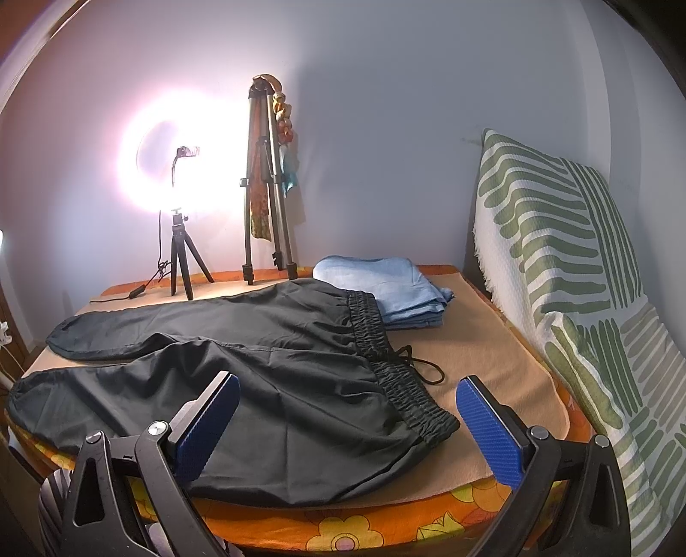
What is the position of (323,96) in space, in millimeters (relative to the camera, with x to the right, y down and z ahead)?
(-53, -480, 503)

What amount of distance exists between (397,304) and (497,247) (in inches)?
11.86

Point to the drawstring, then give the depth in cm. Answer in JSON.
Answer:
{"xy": [422, 369], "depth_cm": 37.7}

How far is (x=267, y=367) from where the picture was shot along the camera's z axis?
34.2 cm

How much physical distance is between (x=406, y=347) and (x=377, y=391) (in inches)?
3.89

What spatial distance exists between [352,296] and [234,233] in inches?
16.22

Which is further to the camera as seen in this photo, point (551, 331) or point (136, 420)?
point (551, 331)

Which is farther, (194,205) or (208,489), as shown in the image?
(194,205)

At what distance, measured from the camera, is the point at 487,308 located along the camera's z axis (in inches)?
20.64

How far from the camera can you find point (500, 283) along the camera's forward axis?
1.734ft

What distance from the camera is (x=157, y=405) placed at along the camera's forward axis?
0.280 meters

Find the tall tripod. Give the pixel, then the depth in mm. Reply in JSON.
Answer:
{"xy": [279, 188], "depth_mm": 528}

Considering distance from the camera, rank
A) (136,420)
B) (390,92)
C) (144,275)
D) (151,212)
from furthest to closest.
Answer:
(144,275), (151,212), (390,92), (136,420)

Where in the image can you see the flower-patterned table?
(386, 527)

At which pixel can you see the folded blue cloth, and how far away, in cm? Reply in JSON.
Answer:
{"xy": [386, 296], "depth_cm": 47.4}

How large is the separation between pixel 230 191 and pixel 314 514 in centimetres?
68.2

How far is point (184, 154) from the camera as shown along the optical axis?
50.2cm

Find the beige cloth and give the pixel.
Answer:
[493, 386]

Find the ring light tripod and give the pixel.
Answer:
(182, 262)

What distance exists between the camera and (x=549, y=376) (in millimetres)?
326

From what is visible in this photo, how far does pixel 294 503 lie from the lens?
0.195 metres

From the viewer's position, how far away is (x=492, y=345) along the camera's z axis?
1.361ft

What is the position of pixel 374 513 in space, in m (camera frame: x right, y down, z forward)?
(0.028, 0.211, 0.196)
